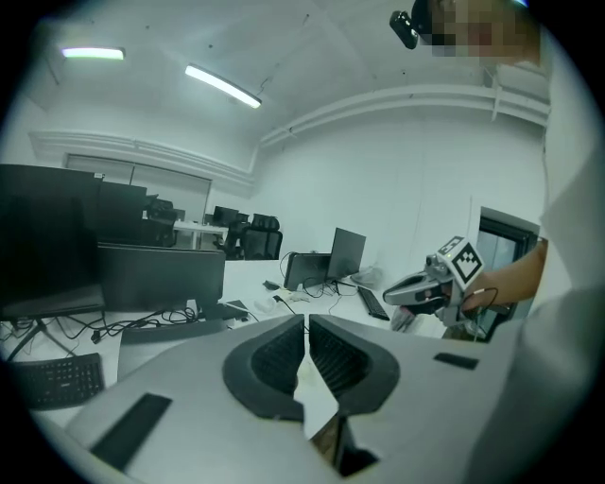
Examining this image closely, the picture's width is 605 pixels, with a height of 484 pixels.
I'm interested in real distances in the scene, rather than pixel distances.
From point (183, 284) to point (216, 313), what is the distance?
0.172 metres

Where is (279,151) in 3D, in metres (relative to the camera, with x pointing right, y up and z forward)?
(-0.575, 2.128, 2.948)

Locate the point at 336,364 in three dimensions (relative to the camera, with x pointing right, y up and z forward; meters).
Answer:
(0.020, -0.075, 0.071)

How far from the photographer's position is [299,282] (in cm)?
90.6

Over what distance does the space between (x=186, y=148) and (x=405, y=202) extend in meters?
3.744

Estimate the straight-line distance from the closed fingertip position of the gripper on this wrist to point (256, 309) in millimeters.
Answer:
633

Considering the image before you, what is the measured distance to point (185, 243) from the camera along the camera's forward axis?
2586 millimetres

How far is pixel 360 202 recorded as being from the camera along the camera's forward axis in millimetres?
1665

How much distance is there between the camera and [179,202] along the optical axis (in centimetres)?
250.6

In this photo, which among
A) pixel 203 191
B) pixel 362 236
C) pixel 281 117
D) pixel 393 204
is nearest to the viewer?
pixel 362 236

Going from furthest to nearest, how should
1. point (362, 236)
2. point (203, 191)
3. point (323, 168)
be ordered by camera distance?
point (203, 191) → point (323, 168) → point (362, 236)

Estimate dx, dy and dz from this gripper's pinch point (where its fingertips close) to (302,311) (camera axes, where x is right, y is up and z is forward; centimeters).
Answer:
(-1.4, -31.0, 60.3)

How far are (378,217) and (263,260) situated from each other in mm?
1364

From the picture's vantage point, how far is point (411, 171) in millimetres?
1262

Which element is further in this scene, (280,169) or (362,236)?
(280,169)

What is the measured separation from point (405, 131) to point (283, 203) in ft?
7.383

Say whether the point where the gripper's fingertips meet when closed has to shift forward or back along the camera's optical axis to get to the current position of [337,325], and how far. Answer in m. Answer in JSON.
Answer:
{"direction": "back", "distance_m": 0.026}

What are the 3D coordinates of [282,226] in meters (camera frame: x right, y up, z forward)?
(-0.410, 0.314, 2.628)

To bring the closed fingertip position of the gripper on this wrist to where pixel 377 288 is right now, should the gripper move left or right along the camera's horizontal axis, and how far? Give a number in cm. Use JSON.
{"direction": "right", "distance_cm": 69.6}

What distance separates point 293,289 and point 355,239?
65.1 centimetres

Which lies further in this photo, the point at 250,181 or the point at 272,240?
the point at 250,181

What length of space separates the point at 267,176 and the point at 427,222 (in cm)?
323.2

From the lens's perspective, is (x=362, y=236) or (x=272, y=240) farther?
(x=272, y=240)

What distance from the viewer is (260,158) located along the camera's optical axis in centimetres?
320.5

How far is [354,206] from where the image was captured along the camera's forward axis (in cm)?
171.4

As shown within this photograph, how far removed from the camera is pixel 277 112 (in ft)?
7.162

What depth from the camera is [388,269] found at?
1.389 meters
